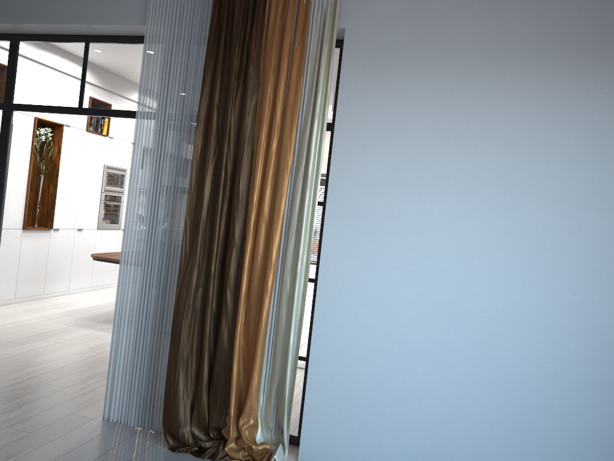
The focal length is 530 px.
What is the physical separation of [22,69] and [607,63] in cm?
411

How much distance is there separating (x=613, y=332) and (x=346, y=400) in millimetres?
1534

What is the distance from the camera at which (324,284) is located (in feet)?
10.8

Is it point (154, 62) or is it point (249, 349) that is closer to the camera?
point (249, 349)

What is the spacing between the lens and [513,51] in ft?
9.92

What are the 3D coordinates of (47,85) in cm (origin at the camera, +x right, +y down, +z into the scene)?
(-202, -102, 413)

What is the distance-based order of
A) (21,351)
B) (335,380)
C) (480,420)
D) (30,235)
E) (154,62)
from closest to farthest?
(480,420) < (335,380) < (154,62) < (21,351) < (30,235)

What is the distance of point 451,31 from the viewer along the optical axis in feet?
10.2

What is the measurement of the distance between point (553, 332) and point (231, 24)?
2.67 m

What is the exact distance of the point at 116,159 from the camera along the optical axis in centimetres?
845

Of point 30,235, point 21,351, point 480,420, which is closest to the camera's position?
point 480,420

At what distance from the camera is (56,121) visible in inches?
281

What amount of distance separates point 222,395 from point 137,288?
0.92 meters

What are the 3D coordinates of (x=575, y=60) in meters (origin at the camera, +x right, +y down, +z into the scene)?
(1.48, -0.86, 2.94)

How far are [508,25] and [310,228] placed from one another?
164cm

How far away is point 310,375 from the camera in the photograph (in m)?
3.29

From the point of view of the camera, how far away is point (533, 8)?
300 centimetres

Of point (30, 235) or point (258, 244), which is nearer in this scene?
point (258, 244)

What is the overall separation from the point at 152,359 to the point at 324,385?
1179 millimetres

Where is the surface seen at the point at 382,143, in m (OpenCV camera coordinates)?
(0.45, -0.44, 3.21)

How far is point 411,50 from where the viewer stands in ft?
10.4

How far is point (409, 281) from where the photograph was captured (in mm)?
3146
